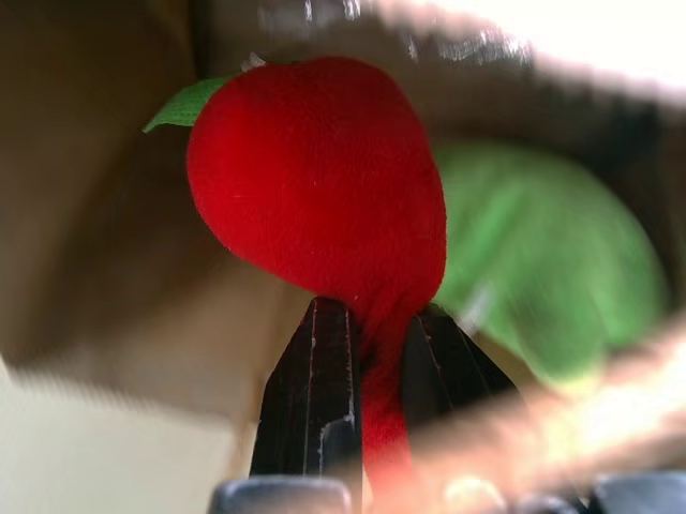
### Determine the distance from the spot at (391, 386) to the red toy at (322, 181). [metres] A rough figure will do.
About 0.05 metres

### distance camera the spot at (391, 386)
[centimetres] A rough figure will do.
About 9 centimetres

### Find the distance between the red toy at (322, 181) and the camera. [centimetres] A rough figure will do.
About 8 centimetres

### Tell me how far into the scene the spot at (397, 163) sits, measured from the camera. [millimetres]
About 85 millimetres

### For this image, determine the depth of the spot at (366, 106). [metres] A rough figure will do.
About 0.09 metres

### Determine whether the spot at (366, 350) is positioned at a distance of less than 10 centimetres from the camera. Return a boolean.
True

